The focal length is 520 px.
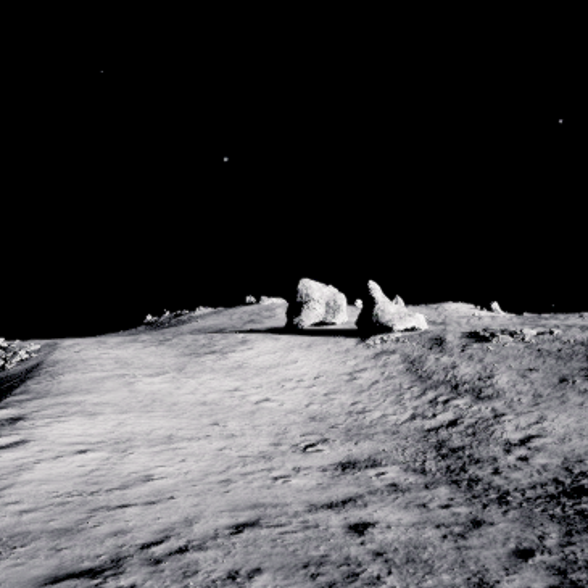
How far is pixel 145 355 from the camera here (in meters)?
44.3

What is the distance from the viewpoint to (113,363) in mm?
39672

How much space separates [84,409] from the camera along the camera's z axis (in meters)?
25.0

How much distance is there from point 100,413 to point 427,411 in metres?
19.1

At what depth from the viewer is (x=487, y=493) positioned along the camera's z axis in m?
15.3

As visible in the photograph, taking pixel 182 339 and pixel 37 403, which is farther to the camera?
pixel 182 339

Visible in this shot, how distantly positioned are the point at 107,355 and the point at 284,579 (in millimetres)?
38797

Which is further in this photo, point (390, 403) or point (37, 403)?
point (390, 403)

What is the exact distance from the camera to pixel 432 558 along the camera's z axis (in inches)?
366

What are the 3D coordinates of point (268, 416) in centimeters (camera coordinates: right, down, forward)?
(-159, 727, 2911)

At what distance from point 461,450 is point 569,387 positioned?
15372 mm

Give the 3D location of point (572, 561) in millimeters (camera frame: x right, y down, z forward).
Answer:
(4949, 4890, 9434)

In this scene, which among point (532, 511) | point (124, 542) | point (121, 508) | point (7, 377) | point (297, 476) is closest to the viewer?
point (124, 542)

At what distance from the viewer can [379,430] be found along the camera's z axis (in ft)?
88.3

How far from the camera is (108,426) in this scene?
22186mm

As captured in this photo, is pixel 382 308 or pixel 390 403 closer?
pixel 390 403

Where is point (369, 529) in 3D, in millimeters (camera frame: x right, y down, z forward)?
(1638, 5270, 11105)

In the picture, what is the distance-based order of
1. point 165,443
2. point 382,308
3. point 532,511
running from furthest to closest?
1. point 382,308
2. point 165,443
3. point 532,511

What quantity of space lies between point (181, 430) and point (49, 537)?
1403cm

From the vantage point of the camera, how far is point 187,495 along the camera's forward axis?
515 inches

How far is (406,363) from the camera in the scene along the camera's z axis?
4412cm

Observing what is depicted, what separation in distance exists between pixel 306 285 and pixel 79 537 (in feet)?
191

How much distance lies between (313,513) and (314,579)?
14.5 ft
